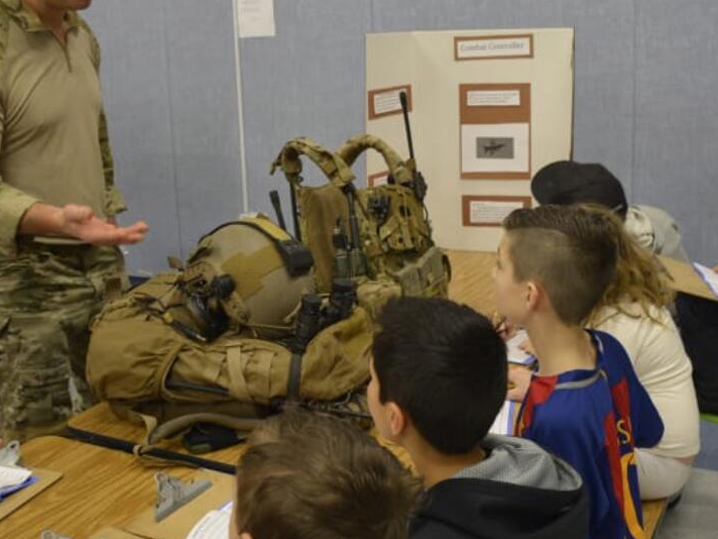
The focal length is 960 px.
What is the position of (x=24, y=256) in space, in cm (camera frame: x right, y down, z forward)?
(-82, -3, 236)

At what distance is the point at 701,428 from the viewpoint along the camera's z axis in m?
3.44

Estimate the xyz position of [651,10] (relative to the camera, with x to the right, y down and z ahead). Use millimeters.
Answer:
(1201, -1061, 3890)

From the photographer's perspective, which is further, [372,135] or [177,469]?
[372,135]

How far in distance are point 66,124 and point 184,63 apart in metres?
2.77

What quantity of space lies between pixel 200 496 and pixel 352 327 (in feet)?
1.62

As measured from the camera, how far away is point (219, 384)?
1.89 metres

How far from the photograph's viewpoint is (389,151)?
2.67 m

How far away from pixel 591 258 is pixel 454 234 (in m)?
1.58

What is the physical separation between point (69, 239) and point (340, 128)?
2.57m

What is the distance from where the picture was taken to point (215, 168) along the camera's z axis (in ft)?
17.0

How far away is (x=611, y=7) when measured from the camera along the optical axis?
3.96m

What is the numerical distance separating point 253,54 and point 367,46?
182 centimetres

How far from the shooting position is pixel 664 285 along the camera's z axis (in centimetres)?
219

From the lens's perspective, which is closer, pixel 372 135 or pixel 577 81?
pixel 372 135

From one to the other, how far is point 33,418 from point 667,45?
2.85 metres

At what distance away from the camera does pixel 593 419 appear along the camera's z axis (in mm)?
1597

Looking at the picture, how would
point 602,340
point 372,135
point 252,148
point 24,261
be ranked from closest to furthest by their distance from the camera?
point 602,340, point 24,261, point 372,135, point 252,148

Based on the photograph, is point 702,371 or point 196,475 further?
point 702,371

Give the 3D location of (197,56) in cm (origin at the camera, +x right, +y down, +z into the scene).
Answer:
(-87, -114, 509)

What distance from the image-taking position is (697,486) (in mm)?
3048

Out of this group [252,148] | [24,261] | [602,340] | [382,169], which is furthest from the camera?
[252,148]

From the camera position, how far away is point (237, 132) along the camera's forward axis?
5069 mm
